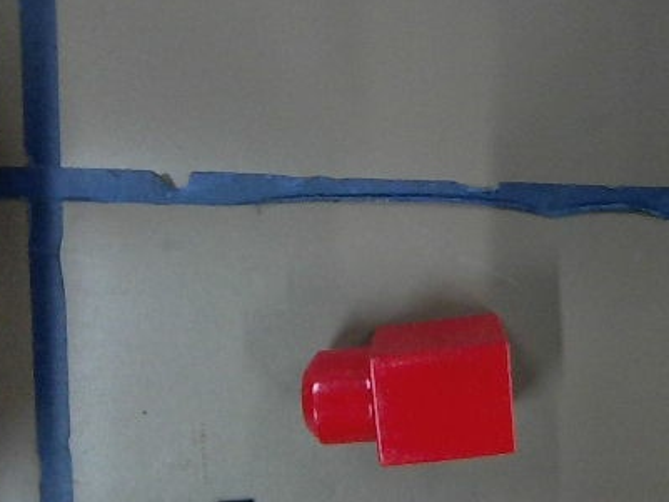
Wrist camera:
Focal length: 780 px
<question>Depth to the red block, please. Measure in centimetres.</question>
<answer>20.3 centimeters.</answer>
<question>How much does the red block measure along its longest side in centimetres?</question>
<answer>5.6 centimeters.</answer>
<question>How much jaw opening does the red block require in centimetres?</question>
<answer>3.9 centimeters.</answer>
